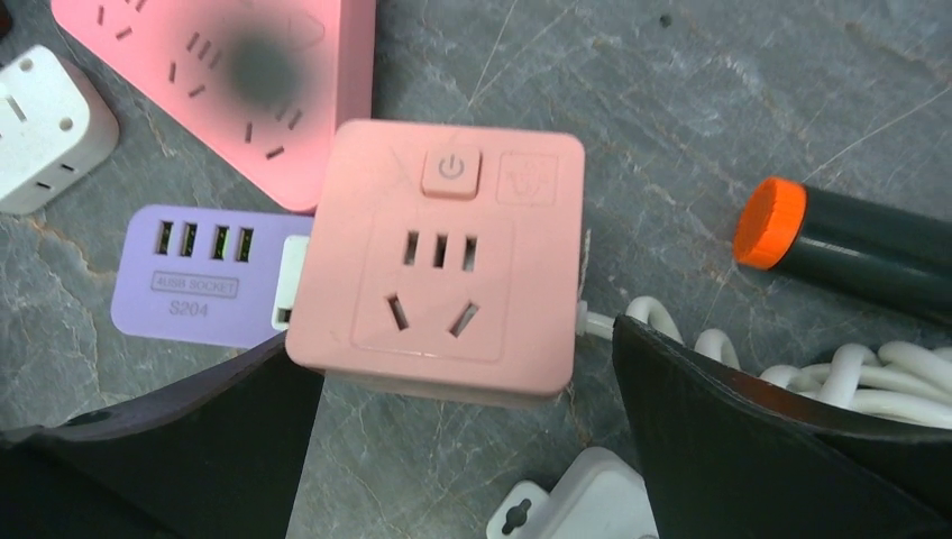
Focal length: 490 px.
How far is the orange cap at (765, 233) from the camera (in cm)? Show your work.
Real size ≈ 3.1 cm
Opposite edges: (753, 265), (786, 179)
Size in the image = √((786 - 753)² + (265 - 179)²) = 92 px
Distance = focal length · real size / size in the image = 490 · 3.1 / 92 = 16.5 cm
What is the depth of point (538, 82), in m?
0.21
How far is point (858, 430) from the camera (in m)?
0.06
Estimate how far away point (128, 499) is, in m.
0.06
